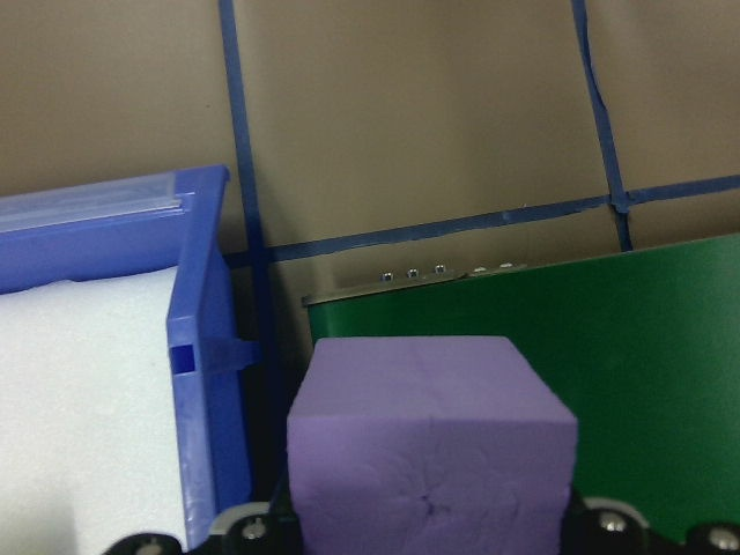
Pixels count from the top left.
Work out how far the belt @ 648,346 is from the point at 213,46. 29.4 centimeters.
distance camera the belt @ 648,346 26.9 centimeters.
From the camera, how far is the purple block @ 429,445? 11.3 centimeters.
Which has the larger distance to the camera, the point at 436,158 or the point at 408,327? The point at 436,158.
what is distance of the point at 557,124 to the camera 32.9 centimeters.
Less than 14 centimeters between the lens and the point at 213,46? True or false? False.
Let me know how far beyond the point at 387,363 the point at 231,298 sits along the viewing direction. 16.9 centimeters.
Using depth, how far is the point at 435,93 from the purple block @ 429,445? 26.0 centimeters.
